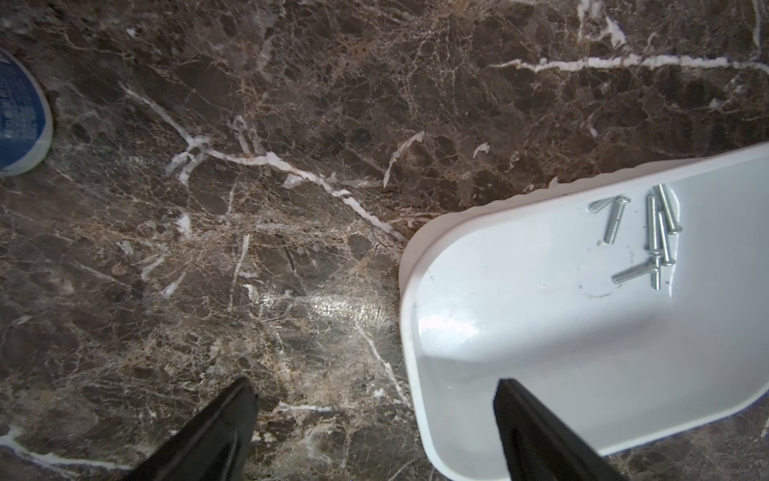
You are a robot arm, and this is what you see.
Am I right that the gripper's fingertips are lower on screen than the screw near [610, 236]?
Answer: yes
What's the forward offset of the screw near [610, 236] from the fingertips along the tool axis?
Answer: 123 mm
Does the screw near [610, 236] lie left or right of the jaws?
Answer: right
